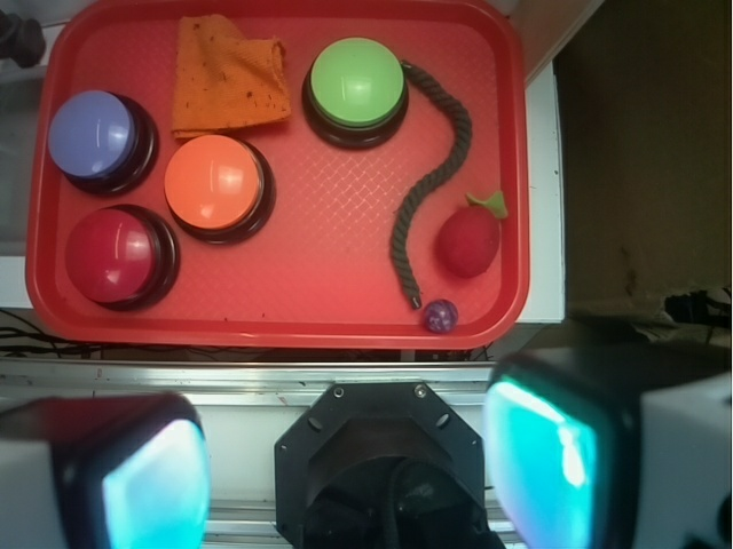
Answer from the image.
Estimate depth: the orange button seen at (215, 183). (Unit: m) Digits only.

0.268

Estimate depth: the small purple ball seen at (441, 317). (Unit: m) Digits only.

0.281

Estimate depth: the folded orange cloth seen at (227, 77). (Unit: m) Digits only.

0.272

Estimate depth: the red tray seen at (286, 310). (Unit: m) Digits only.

0.294

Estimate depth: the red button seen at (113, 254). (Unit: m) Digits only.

0.262

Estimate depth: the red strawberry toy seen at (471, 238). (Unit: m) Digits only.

0.269

